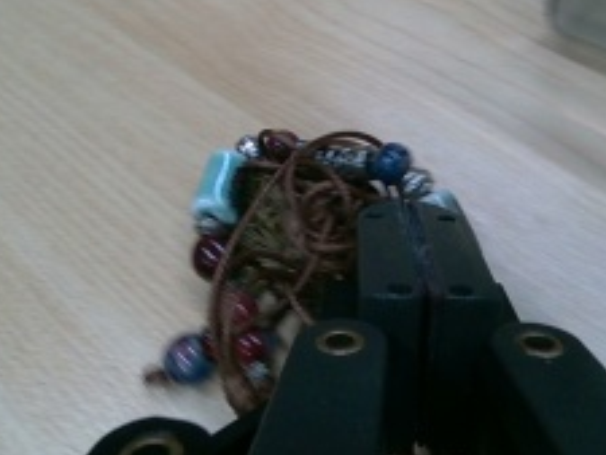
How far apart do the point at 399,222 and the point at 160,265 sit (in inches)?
2.36

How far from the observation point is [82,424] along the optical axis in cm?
11.3

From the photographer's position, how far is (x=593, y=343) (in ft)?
0.327

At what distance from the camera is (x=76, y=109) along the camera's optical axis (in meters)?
0.158

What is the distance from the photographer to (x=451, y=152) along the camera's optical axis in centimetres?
12.7

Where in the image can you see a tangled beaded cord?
[284,235]

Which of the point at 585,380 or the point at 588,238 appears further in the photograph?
the point at 588,238

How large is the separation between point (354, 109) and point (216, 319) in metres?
0.066

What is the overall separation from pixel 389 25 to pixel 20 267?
0.345ft

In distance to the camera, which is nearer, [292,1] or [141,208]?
[141,208]

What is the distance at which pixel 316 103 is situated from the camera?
0.141 meters

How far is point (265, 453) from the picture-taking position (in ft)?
0.176

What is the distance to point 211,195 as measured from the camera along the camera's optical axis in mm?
101

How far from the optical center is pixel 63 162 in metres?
0.149

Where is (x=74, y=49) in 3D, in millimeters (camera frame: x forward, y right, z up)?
(170, -63, 50)

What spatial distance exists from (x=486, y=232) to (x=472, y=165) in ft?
0.055

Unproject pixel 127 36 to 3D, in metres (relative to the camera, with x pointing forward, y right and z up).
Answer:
(0.168, -0.048, 0.053)

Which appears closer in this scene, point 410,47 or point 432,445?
point 432,445
